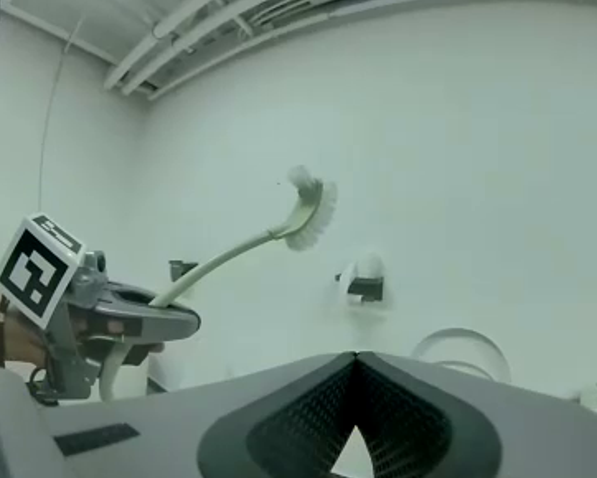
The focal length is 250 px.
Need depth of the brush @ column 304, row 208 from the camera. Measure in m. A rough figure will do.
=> Its depth is about 0.33 m.
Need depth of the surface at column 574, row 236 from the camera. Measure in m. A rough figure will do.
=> Its depth is about 0.54 m.
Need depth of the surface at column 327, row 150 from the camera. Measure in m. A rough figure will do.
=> Its depth is about 1.10 m.
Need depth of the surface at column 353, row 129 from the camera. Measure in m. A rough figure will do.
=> Its depth is about 1.04 m.
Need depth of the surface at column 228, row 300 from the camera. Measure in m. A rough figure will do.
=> Its depth is about 1.37 m.
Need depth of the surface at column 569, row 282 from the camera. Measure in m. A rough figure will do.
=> Its depth is about 0.54 m.
